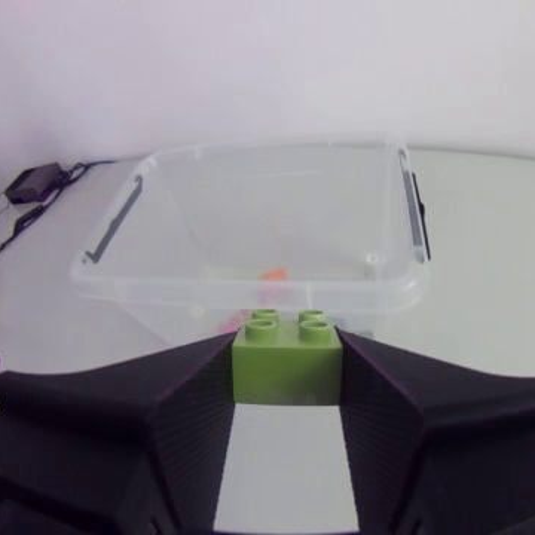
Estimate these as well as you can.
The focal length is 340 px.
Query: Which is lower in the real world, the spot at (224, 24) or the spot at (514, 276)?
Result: It's the spot at (514, 276).
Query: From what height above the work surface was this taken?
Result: The camera is at 0.34 m.
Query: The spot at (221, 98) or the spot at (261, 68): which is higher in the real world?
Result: It's the spot at (261, 68).
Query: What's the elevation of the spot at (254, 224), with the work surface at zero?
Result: It's 0.07 m up.
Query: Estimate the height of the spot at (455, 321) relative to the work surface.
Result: Its height is 0.00 m.
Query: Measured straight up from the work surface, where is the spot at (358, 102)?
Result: It's 0.09 m up.
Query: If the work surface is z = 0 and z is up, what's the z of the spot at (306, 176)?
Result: Its height is 0.13 m.
